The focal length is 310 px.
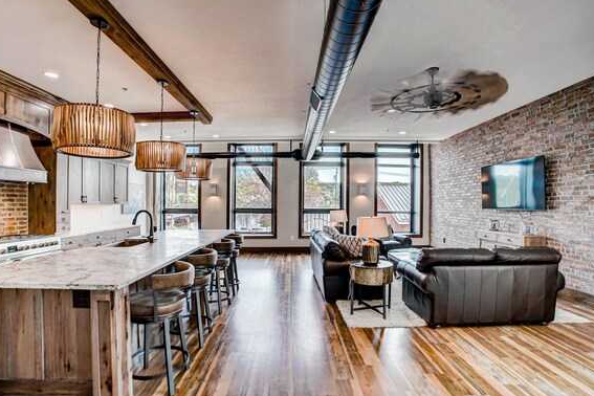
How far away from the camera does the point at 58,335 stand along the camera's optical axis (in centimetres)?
204

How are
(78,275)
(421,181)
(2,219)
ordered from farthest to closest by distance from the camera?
(421,181) > (2,219) > (78,275)

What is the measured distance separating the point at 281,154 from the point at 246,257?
2759 mm

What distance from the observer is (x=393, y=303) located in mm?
4272

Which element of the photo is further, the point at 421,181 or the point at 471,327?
the point at 421,181

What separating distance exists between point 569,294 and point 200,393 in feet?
16.8

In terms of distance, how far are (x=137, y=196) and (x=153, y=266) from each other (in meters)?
6.49

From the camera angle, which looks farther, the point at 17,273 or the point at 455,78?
the point at 455,78

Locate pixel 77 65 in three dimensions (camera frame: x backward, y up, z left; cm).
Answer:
(-341, 149, 247)

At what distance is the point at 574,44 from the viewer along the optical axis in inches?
127

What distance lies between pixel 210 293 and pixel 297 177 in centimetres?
504

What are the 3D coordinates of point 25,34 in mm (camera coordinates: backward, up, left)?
(-2749, 1491, 2469)

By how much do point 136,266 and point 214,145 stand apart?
7.01 metres

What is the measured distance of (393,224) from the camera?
9.01 metres

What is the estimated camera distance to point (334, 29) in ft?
6.71

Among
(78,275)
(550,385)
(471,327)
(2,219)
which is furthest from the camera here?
(2,219)

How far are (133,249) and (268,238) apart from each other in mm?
5733

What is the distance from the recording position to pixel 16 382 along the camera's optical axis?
205 centimetres

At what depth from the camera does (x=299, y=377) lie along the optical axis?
2460mm

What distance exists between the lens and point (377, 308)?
402cm

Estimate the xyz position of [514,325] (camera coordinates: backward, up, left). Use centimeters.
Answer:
(-361, -145, -248)

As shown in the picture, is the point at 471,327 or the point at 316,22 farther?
the point at 471,327

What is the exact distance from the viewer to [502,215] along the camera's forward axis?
5.90 m
